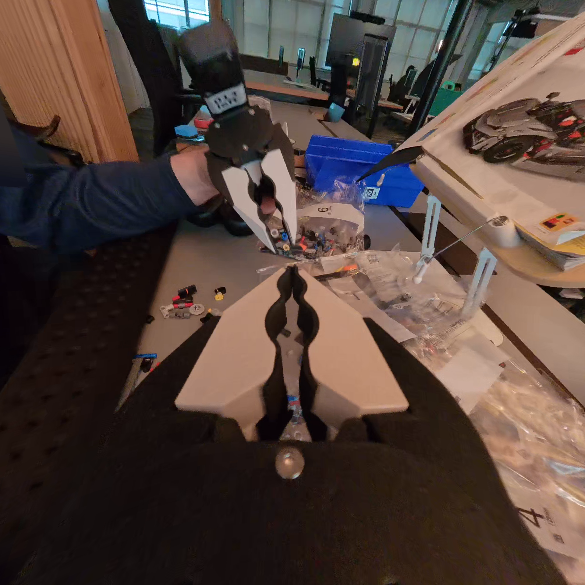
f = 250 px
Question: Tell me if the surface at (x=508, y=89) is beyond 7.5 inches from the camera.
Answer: Yes.

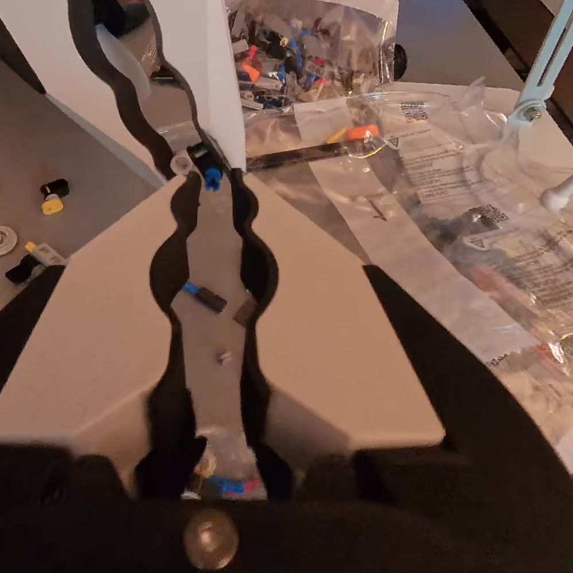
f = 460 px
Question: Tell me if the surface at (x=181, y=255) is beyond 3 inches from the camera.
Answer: Yes.

